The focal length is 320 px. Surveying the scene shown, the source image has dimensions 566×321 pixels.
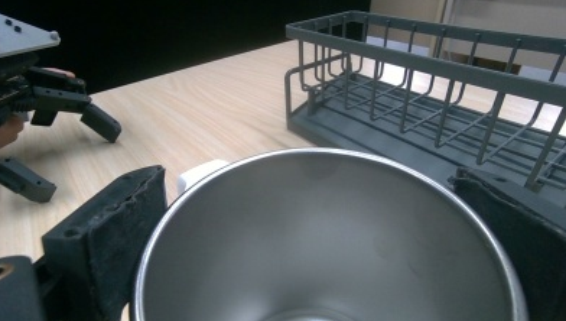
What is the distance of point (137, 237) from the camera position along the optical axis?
0.069 metres

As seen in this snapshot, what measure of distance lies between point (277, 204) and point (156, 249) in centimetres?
3.6

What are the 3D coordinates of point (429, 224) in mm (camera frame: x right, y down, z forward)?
(37, 16, 80)

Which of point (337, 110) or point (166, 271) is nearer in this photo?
point (166, 271)

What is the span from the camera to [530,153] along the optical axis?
0.705 ft

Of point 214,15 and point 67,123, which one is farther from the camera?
point 214,15

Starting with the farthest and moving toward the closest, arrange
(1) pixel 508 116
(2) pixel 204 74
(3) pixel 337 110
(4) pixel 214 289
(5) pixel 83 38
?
1. (5) pixel 83 38
2. (2) pixel 204 74
3. (1) pixel 508 116
4. (3) pixel 337 110
5. (4) pixel 214 289

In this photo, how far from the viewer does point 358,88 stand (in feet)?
1.067

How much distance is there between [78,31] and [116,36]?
0.244 ft

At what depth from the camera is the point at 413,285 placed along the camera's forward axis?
84mm

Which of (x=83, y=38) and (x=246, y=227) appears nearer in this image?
(x=246, y=227)

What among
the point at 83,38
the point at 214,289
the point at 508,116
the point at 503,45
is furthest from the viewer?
the point at 83,38

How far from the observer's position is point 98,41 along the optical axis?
2.188 ft

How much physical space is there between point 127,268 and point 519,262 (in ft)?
0.267

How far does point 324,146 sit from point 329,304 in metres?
0.207

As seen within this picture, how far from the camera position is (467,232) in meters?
0.072

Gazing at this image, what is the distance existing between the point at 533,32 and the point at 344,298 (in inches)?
65.73

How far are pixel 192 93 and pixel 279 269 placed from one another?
1.252 feet

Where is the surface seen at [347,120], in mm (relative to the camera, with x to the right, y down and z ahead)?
(60, -37, 296)

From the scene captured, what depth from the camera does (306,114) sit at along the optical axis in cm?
32.1

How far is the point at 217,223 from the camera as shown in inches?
3.28

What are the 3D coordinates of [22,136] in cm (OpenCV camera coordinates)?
(-29.8, -2.7, 34.9)

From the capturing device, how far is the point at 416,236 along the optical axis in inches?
3.25
